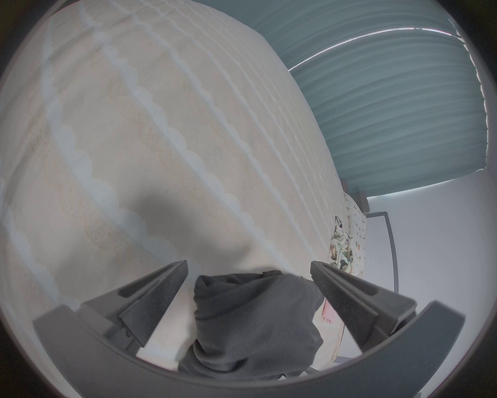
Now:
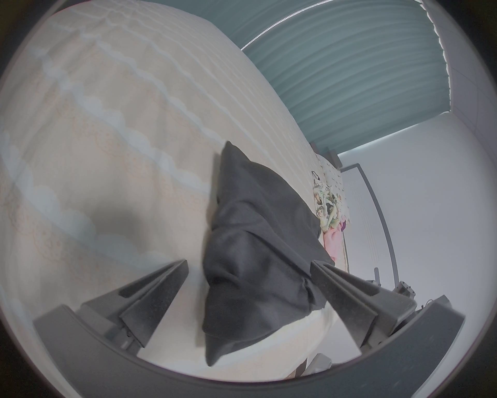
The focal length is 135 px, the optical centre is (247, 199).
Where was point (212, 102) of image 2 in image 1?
[227, 135]
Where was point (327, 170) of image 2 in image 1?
[352, 214]
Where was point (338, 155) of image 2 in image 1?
[368, 199]
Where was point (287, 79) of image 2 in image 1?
[331, 109]
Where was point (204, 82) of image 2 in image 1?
[225, 106]
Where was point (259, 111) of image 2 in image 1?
[291, 146]
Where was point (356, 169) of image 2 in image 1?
[382, 217]
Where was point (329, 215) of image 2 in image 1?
hidden
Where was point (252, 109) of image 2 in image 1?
[282, 143]
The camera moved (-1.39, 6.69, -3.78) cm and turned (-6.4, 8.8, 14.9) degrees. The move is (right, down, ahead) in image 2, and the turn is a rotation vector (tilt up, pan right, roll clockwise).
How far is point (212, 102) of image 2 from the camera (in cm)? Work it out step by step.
Match in image 1: (227, 135)
Lens distortion: too large to triangulate
Estimated depth: about 17.7 cm
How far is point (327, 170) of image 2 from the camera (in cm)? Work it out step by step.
Match in image 1: (352, 214)
Lens distortion: too large to triangulate
Estimated depth: about 117.8 cm
